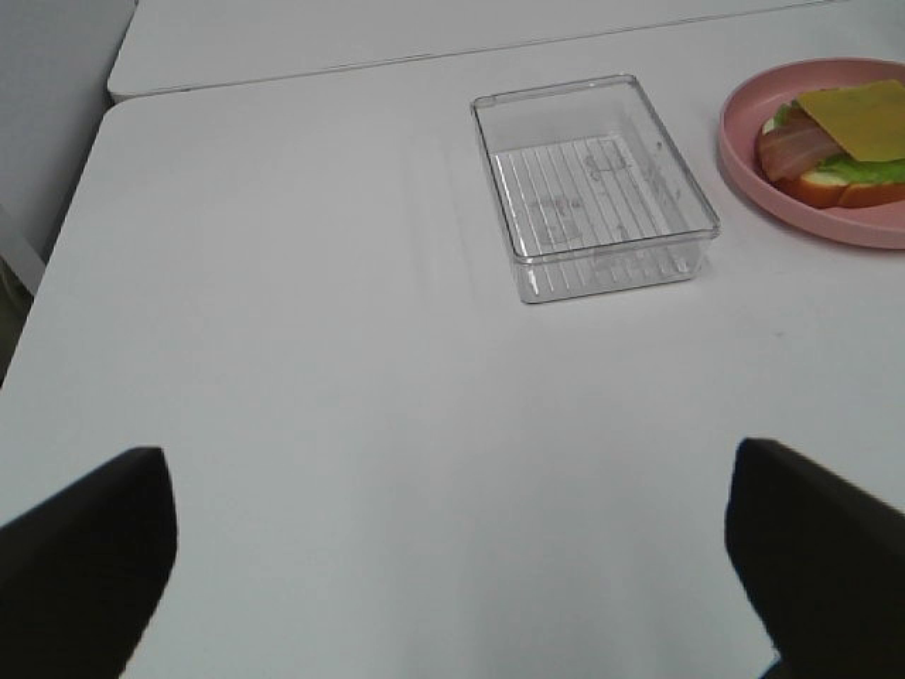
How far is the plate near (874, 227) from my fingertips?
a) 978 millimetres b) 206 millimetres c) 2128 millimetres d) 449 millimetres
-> d) 449 millimetres
